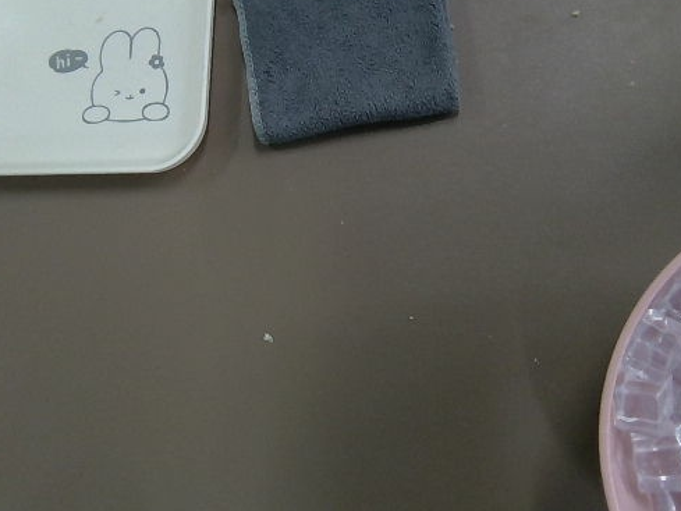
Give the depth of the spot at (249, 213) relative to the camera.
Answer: 38.8 centimeters
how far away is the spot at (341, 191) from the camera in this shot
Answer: 37.8 centimeters
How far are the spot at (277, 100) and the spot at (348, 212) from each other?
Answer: 7.9 centimeters
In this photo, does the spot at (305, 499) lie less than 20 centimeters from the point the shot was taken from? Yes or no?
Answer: No
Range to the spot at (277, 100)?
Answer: 38.0 centimeters
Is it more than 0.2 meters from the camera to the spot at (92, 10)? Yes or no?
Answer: Yes
